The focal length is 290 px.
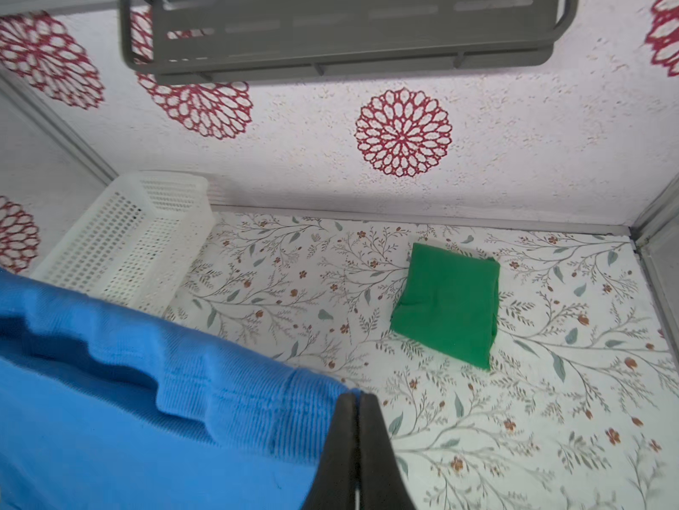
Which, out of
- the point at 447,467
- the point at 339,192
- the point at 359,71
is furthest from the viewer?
the point at 339,192

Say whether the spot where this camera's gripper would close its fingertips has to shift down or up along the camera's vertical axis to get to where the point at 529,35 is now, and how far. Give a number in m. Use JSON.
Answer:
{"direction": "up", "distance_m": 0.247}

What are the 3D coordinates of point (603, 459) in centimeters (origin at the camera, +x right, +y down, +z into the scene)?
(34.2, 24.7, 34.9)

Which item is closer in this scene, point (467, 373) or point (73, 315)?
point (73, 315)

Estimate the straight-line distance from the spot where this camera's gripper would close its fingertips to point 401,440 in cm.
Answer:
38.3

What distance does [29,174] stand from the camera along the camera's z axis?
640 mm

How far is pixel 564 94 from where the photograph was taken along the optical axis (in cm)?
37.5

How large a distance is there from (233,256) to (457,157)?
0.501 m

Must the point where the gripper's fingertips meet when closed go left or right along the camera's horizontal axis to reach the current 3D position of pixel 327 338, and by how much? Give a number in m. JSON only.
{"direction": "left", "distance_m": 0.025}

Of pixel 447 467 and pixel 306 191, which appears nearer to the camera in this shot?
pixel 447 467

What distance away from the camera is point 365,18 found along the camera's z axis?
30.2 centimetres

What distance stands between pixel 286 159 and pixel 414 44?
0.362 metres

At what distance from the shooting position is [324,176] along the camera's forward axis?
2.006 feet

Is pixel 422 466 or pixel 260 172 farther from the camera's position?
pixel 260 172

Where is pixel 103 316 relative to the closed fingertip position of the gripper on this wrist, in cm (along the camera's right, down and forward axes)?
(-12.2, -2.0, 5.5)

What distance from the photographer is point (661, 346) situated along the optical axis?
1.287 feet

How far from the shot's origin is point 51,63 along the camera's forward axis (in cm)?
53.7

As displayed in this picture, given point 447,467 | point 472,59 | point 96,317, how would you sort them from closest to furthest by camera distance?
1. point 96,317
2. point 472,59
3. point 447,467

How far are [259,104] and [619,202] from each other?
68.1 cm

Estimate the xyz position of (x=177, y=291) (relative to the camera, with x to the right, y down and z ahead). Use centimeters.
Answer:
(-34.1, 7.1, 63.1)

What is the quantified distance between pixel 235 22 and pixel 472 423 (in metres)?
0.586

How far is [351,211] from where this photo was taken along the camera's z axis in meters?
0.681

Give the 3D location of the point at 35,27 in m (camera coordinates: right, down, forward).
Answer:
(-0.488, -0.343, 0.486)

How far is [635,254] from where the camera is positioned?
0.469 meters

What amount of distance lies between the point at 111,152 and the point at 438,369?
84.1 centimetres

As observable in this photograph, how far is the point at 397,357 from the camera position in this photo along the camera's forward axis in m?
0.468

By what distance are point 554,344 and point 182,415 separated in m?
0.508
